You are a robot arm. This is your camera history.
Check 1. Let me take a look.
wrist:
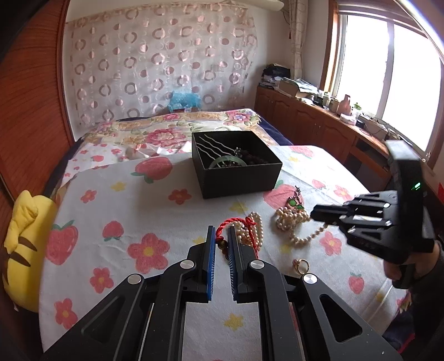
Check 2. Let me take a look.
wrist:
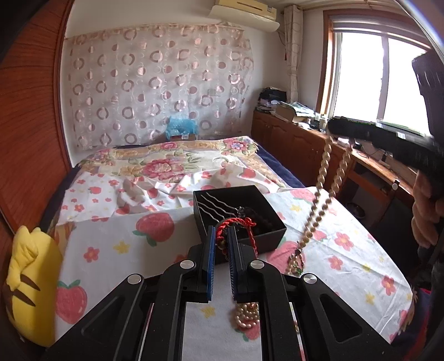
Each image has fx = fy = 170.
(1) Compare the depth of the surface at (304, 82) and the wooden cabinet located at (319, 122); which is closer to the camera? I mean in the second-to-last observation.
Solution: the wooden cabinet located at (319, 122)
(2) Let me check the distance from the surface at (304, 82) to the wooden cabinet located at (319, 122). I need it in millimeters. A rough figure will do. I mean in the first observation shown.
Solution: ~620 mm
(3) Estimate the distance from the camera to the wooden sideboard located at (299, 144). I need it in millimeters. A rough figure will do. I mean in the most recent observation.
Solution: ~1549 mm
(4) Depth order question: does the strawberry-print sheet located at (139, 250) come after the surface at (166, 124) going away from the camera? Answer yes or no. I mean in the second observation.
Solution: no
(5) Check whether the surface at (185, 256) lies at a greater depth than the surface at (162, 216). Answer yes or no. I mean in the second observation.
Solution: no
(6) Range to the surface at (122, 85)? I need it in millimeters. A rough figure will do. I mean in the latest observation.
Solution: ~1400 mm
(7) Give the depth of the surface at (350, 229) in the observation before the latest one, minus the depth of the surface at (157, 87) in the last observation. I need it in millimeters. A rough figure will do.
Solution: -1436 mm
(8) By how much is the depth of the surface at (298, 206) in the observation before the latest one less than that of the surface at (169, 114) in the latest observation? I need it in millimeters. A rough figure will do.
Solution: 1573 mm
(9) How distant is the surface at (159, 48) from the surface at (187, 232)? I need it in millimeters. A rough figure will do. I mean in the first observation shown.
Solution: ~2056 mm
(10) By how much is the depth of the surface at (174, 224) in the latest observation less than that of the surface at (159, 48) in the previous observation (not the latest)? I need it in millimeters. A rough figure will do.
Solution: 1004 mm
